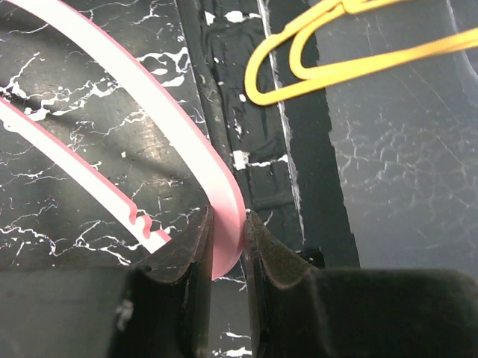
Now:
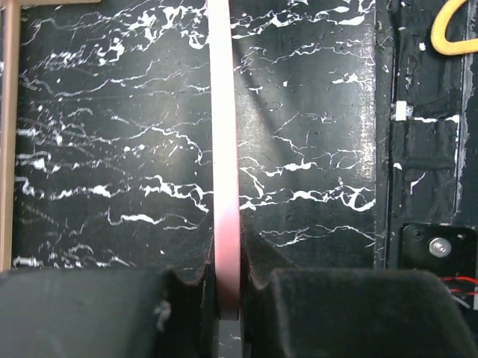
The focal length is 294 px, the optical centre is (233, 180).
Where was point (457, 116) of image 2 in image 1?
[285, 156]
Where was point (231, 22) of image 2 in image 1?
[48, 98]
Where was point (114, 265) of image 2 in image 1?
out of view
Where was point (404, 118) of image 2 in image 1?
[243, 166]
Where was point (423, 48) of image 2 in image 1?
[243, 100]
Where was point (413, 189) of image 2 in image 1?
[267, 228]
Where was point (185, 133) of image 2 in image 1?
[28, 226]
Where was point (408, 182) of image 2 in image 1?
[262, 223]
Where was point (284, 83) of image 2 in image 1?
[123, 154]
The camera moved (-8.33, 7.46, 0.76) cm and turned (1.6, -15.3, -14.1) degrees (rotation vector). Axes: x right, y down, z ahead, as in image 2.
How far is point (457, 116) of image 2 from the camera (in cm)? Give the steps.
Match in image 1: (285, 156)
Lens distortion: small
Corrected for the turn = (285, 156) rotated by (-1.6, 15.3, 14.1) degrees = (375, 187)
Disparity in x = 375 - 457 = -82 px
Pixels from centre = 375 - 233 = 142 px
Depth = (focal length · move right - pixels from centre · move ahead) / disparity = (294 · (-8.33) - 142 · 0.76) / (-82) = (-2449.02 - 107.92) / (-82) = -2556.94 / (-82) = 31.2 cm
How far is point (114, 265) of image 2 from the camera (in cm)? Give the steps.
Match in image 1: out of view, so can't triangulate
Estimated depth ≈ 39.4 cm
